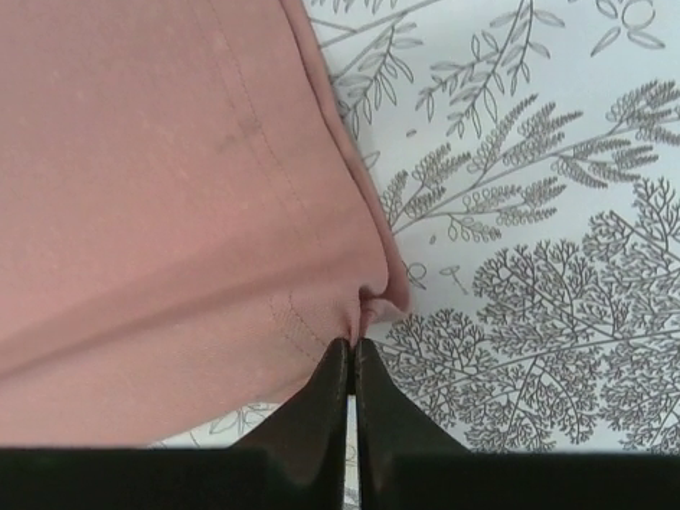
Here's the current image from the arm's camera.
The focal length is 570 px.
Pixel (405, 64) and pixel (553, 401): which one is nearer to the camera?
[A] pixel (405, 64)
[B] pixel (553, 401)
A
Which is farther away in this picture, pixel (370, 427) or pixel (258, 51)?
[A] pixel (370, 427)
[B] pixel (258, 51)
B
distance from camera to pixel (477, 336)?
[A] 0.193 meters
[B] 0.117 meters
A
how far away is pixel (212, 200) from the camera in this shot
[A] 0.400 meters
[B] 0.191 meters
B
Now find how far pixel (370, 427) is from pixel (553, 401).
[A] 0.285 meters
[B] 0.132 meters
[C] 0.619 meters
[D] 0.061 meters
B
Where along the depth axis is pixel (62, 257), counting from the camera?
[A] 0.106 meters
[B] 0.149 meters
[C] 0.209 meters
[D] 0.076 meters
C
